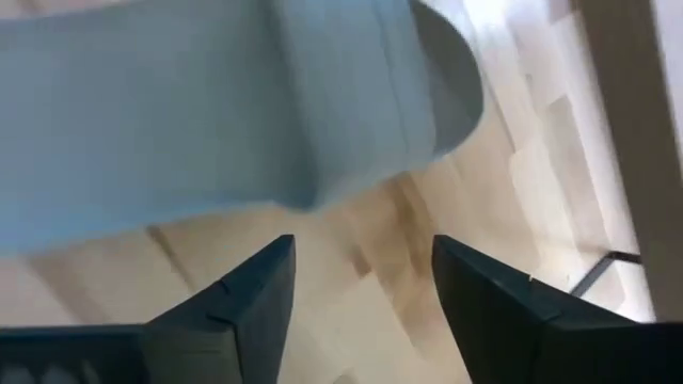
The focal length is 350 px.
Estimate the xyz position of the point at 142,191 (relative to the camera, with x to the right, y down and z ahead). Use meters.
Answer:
(-0.089, 0.001, 0.155)

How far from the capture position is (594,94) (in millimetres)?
296

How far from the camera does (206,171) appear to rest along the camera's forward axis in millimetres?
165

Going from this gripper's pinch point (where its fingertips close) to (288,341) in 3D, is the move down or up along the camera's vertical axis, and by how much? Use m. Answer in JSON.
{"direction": "down", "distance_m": 0.066}

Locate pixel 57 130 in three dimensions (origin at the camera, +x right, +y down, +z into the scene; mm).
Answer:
(-116, -24, 141)

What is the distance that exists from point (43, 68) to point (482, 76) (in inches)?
9.55

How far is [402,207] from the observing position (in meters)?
0.219

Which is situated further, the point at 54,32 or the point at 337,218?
the point at 337,218

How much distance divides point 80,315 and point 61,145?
0.074 metres

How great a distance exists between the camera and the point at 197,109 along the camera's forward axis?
0.160 m

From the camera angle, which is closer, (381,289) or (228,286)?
(228,286)

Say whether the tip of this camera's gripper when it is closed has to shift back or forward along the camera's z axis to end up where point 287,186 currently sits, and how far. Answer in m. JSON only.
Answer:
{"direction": "forward", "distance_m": 0.069}

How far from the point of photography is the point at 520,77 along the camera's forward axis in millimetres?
255

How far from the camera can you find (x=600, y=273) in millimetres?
316

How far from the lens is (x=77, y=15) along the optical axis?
142mm

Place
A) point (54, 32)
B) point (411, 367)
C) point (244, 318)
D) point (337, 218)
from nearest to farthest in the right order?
point (244, 318) < point (54, 32) < point (337, 218) < point (411, 367)

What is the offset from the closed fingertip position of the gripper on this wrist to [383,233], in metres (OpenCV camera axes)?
(0.017, 0.008, 0.106)

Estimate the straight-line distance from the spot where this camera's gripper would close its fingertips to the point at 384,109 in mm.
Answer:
97

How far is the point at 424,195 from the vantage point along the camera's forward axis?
0.741 feet

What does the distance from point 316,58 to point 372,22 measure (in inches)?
1.42

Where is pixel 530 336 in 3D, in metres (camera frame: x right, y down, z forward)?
(0.035, 0.027, 0.064)

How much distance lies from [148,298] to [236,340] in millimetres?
133

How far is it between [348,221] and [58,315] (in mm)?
143

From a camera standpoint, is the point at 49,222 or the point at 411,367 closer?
the point at 49,222

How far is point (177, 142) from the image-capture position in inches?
6.25

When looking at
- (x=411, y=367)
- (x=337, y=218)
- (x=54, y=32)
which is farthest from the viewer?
(x=411, y=367)

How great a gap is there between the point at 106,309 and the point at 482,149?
0.239 meters
